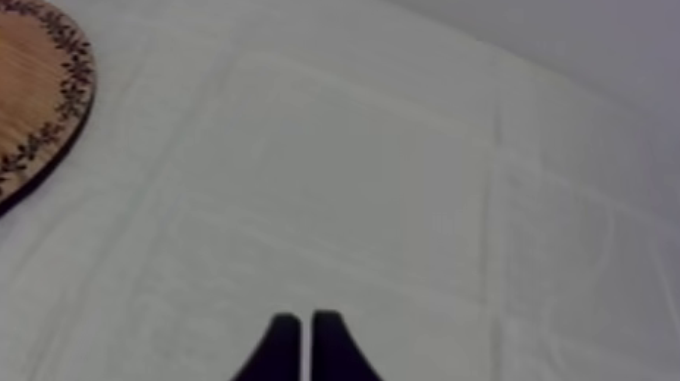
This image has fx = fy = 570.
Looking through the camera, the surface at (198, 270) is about 31 centimeters away.
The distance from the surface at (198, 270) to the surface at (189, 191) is 6 centimeters.
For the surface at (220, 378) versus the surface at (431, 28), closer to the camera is the surface at (220, 378).
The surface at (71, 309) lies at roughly 27 centimeters from the camera.
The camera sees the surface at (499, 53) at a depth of 60 centimeters.
